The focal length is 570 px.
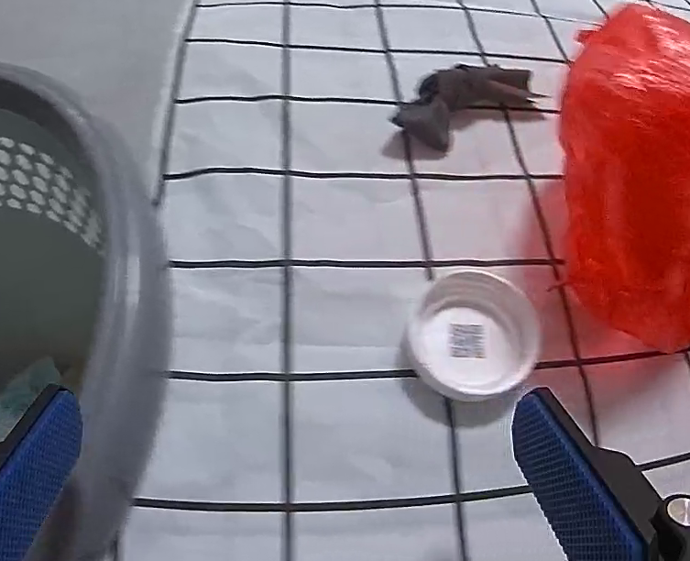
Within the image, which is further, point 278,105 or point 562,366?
point 278,105

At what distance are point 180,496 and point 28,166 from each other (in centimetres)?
17.9

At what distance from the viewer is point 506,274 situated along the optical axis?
188 millimetres

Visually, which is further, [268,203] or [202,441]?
[268,203]

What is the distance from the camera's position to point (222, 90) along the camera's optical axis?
0.219 meters

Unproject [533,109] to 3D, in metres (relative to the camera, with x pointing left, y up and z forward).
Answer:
(-0.085, 0.074, 0.232)

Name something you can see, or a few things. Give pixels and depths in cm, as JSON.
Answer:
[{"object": "dark rag", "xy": [468, 100], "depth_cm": 21.9}, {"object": "red plastic bag", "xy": [665, 173], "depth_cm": 13.2}, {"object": "white bowl", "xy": [473, 338], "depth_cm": 17.3}]

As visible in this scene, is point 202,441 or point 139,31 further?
point 139,31

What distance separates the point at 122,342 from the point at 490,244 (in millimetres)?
125

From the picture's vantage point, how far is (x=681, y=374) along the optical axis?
172 mm

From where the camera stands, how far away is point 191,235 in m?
0.185

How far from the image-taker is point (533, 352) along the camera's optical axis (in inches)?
6.38

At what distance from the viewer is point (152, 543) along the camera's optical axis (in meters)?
0.134

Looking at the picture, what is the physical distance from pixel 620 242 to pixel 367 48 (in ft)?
0.507

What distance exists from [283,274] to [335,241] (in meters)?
0.022

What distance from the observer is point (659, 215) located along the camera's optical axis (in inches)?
5.43

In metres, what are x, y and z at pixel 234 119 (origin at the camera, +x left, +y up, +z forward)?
(0.043, 0.063, 0.212)

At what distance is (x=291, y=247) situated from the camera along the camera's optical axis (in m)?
0.186
